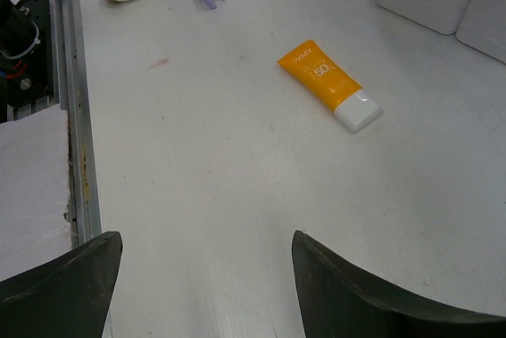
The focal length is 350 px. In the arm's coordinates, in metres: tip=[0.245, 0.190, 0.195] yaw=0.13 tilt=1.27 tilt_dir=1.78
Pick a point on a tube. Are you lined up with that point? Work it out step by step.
Tube: pixel (306, 63)
Where the gripper would land if lowered vertically: (266, 293)
Gap right in the picture ≈ 0.054 m
Gap up in the picture ≈ 0.224 m
Picture right, in the arm's axes = (cos(yaw), sin(yaw)) = (cos(0.13), sin(0.13)) = (0.992, 0.130)
Picture up, in the arm's axes = (-sin(yaw), cos(yaw)) = (-0.130, 0.992)
Move = gap right · picture right + gap up · picture up = 0.054 · (0.992, 0.130) + 0.224 · (-0.130, 0.992) = (0.024, 0.229) m
Target = tip + move = (0.245, 0.190) + (0.024, 0.229) = (0.269, 0.419) m
Distance to move = √(0.024² + 0.229²) = 0.230 m
Lined up (within 0.02 m)? 0.230 ≥ 0.02, so no
